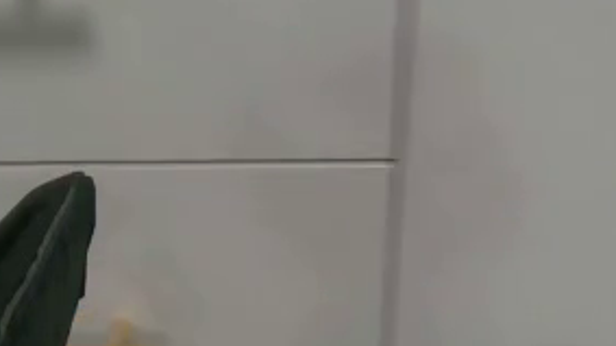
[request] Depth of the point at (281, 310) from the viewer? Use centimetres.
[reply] Roughly 40.5 cm
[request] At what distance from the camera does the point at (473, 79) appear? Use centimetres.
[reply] Roughly 31.2 cm
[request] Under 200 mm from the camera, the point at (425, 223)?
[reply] Nope
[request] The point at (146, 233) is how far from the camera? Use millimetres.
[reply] Roughly 369 mm
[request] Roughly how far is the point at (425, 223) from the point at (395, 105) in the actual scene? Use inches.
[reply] Roughly 2.9 in
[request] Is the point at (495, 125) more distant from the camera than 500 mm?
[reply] Nope
